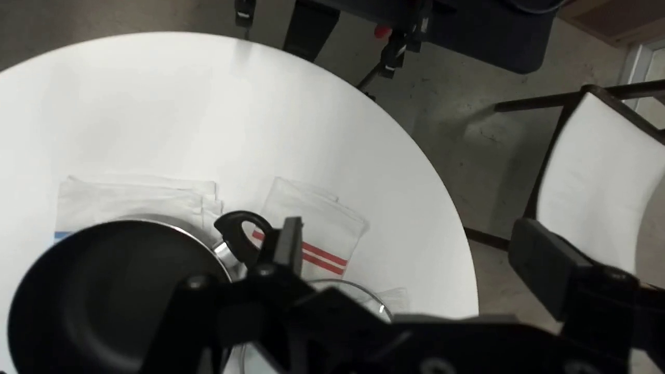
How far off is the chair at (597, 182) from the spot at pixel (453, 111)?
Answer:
0.569 m
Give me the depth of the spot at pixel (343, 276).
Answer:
0.591 m
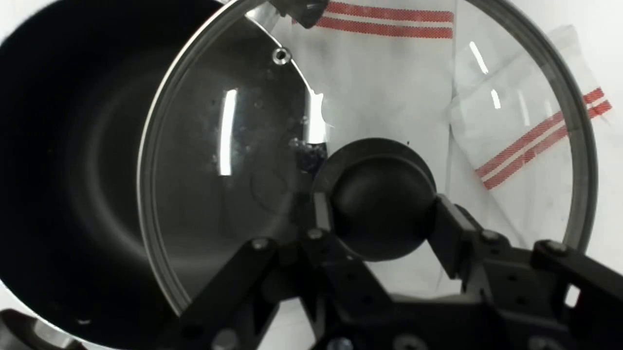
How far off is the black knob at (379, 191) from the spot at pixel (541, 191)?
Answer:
0.282 m
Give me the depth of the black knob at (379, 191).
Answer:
0.153 m
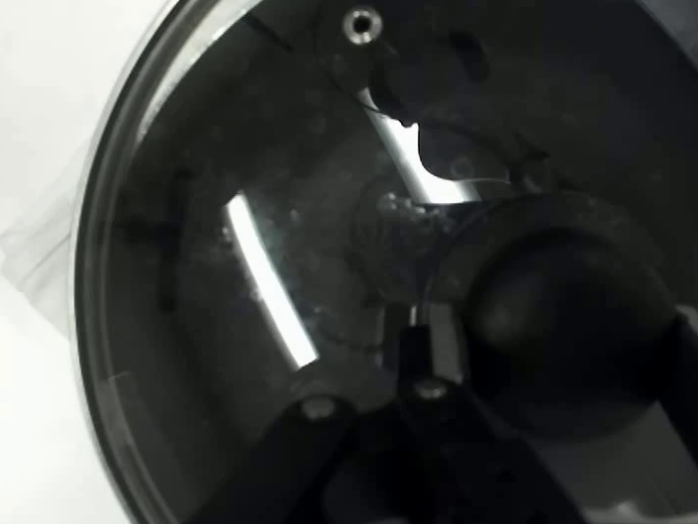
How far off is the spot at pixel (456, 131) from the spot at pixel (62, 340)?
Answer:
0.214 m
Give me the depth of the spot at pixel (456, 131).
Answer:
0.200 m
